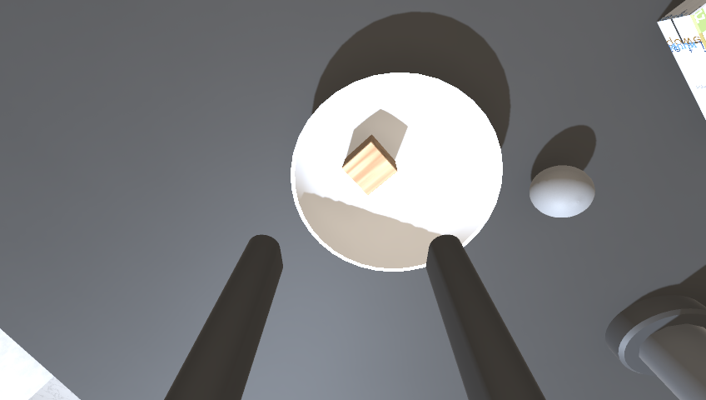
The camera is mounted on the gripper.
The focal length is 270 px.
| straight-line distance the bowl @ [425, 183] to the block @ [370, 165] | 60 mm |
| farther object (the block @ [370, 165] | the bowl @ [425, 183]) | the bowl |
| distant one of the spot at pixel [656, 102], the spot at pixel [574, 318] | the spot at pixel [574, 318] |
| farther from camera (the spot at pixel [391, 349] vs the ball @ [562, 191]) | the spot at pixel [391, 349] |
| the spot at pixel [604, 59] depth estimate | 190 mm |
